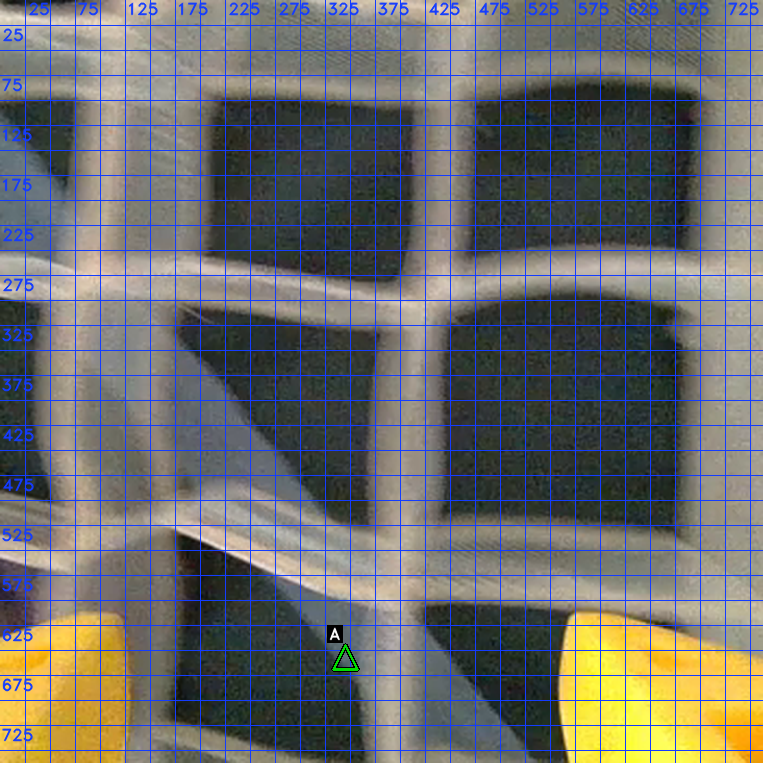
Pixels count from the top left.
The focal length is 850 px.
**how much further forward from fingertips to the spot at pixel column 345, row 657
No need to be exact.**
5 inches

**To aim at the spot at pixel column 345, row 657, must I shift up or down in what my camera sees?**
Down

